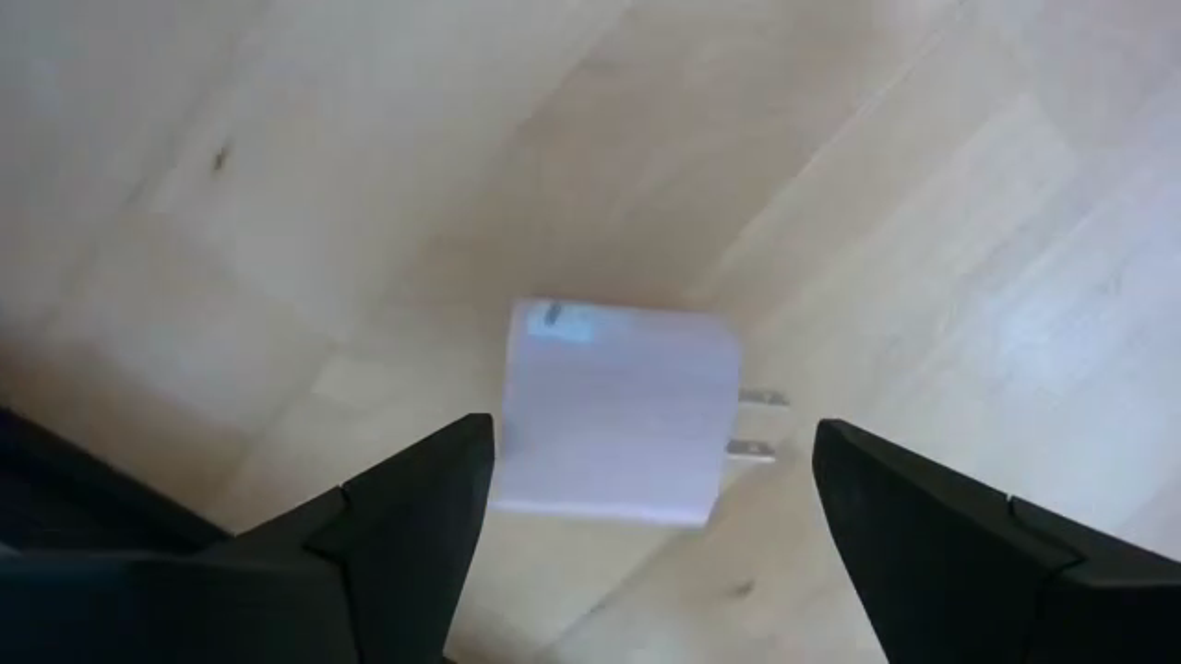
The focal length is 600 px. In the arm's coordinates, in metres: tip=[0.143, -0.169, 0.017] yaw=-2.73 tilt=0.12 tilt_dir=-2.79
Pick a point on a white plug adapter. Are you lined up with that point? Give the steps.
White plug adapter: pixel (619, 414)
Spot straight below the gripper: (638, 411)
Offset right in the picture ≈ -0.004 m
Offset up in the picture ≈ -0.001 m
Picture right, in the arm's axes = (cos(yaw), sin(yaw)) = (cos(-2.73), sin(-2.73)) = (-0.916, -0.400)
Picture up, in the arm's axes = (-sin(yaw), cos(yaw)) = (0.400, -0.916)
Move = offset right × picture right + offset up × picture up = -0.004 × (-0.916, -0.400) + (-0.001) × (0.400, -0.916) = (0.003, 0.003) m
Goal = tip + move = (0.143, -0.169) + (0.003, 0.003) = (0.146, -0.166) m
Length of the move = √(0.003² + 0.003²) = 0.004 m
Lined up (within 0.02 m)? 0.004 < 0.02, so yes
